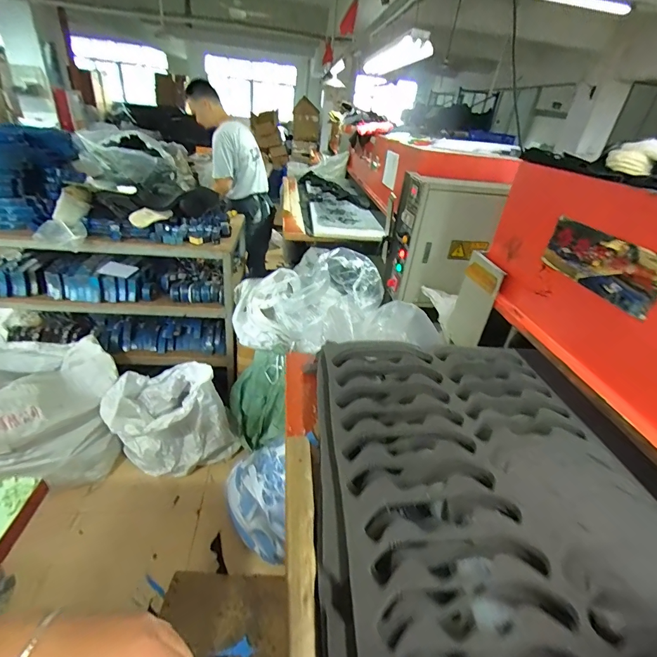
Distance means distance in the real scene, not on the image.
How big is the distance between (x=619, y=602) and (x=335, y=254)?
153.9 cm

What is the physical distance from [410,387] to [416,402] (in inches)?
1.97

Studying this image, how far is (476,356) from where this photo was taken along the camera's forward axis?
83.8 cm

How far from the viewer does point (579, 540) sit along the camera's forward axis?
473 millimetres

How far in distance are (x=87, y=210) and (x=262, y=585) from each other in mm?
1496

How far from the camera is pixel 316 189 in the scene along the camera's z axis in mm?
2669

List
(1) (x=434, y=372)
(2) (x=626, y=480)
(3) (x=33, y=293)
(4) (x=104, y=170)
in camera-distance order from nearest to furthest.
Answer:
(2) (x=626, y=480) → (1) (x=434, y=372) → (3) (x=33, y=293) → (4) (x=104, y=170)

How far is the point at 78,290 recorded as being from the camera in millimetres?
1371

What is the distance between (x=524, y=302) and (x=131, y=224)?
55.75 inches

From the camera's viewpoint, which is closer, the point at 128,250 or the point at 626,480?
the point at 626,480

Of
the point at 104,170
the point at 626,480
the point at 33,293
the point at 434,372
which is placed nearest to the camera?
the point at 626,480

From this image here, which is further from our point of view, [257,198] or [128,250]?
[257,198]

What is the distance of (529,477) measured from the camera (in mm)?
555

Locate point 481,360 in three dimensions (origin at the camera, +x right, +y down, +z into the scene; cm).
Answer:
(35.4, 7.4, 82.8)

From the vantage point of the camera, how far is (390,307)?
114.6cm

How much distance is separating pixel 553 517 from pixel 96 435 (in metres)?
1.672

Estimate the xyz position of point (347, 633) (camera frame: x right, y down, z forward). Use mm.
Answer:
(21, 335, 393)

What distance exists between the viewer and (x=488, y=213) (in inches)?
51.92

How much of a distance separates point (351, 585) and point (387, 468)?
19.5 centimetres

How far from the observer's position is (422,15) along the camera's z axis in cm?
160.3

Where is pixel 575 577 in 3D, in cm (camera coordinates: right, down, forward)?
(29.7, 29.9, 43.0)

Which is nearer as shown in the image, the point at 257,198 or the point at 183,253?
the point at 183,253

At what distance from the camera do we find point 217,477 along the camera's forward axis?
170.3cm
